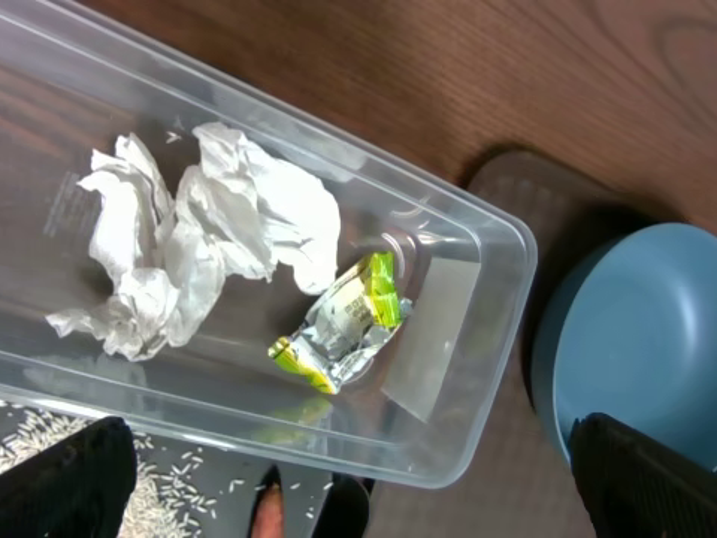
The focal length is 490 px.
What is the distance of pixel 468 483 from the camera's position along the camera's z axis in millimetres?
343

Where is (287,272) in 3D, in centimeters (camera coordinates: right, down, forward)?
(-4.2, 0.2, 28.5)

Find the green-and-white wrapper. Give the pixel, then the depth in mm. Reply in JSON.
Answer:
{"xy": [344, 320], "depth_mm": 297}

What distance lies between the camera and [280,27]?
0.280 meters

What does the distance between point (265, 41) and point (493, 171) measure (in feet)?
0.551

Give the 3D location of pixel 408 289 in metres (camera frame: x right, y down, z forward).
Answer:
(0.032, 0.013, 0.312)

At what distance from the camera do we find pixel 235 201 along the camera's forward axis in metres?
0.220

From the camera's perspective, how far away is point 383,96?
305 millimetres

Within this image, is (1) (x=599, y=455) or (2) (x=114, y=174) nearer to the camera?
(1) (x=599, y=455)

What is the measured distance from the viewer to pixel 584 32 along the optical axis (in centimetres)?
35.8

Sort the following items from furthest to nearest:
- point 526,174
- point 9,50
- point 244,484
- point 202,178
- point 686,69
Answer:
point 686,69, point 526,174, point 244,484, point 9,50, point 202,178

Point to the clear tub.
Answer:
[466, 241]

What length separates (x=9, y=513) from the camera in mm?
61

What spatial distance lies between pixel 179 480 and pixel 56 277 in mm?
130

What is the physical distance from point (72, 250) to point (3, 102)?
0.256 ft

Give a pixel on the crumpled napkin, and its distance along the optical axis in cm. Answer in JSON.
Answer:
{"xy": [190, 230], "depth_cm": 21.9}

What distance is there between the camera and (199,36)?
26.4 centimetres

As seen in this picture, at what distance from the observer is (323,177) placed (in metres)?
0.268

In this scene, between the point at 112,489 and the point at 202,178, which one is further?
the point at 202,178

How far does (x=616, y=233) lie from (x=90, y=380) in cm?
36.7
